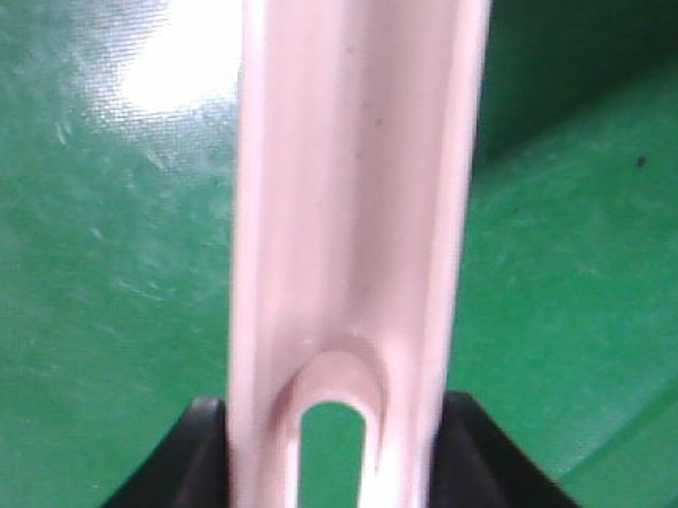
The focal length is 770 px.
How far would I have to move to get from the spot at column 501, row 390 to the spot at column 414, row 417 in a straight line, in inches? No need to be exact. about 5 in
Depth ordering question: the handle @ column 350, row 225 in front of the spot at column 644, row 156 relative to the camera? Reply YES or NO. YES
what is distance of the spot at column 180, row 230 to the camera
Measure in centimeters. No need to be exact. about 20 cm
